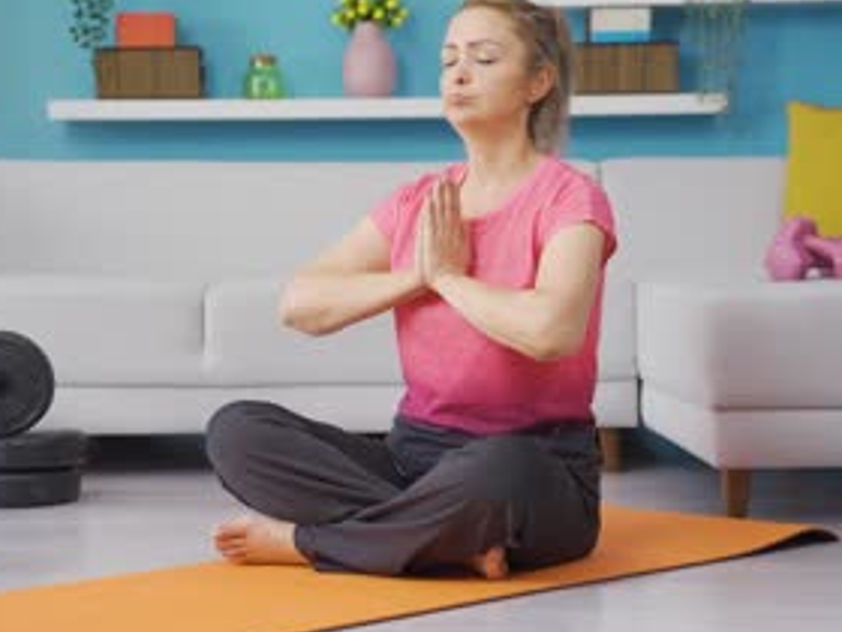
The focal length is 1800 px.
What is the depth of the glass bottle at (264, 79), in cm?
558.2
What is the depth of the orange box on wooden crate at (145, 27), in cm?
556.6
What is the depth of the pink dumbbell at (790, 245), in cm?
355.7
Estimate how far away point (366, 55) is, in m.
5.53
